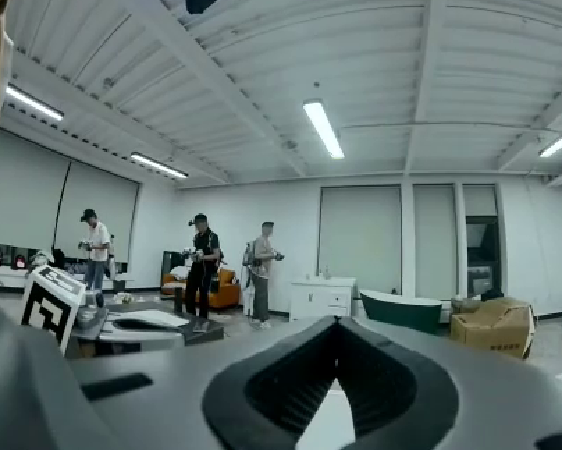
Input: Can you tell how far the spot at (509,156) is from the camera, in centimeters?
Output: 182.1 centimeters
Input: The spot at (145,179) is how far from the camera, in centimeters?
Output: 505.2 centimeters
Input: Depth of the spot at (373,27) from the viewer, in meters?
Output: 1.103 meters
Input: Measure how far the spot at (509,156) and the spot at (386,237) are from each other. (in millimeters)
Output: 2469 millimeters
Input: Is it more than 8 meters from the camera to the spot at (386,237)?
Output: nope
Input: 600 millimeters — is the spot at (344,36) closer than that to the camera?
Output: nope
